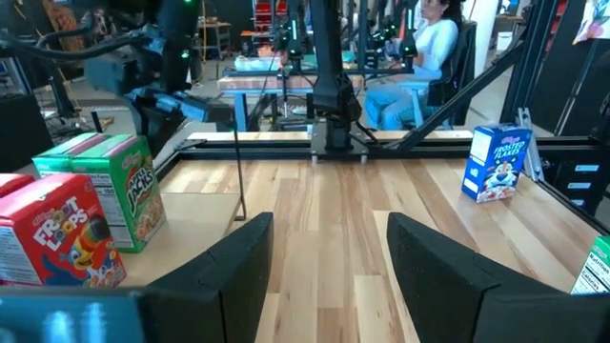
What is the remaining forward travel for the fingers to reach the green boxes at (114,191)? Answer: 0.197 m.
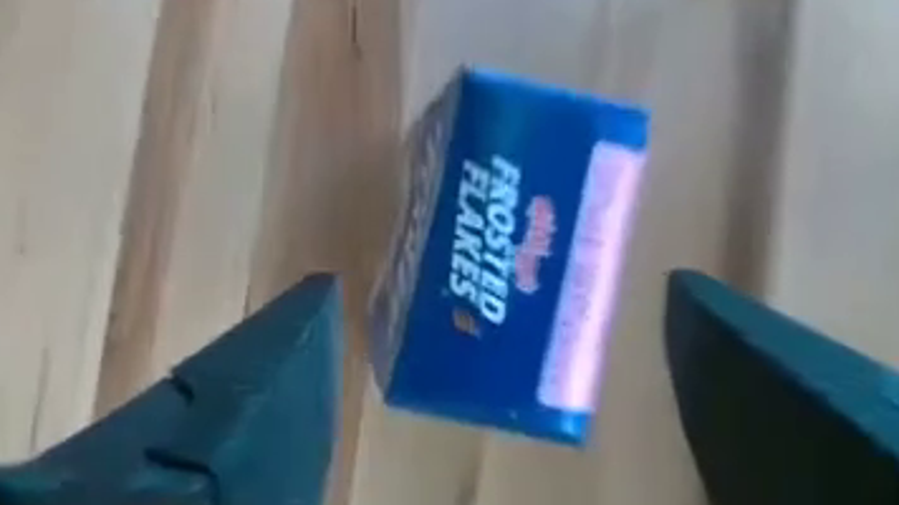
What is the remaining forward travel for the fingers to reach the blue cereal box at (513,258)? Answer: 0.051 m.
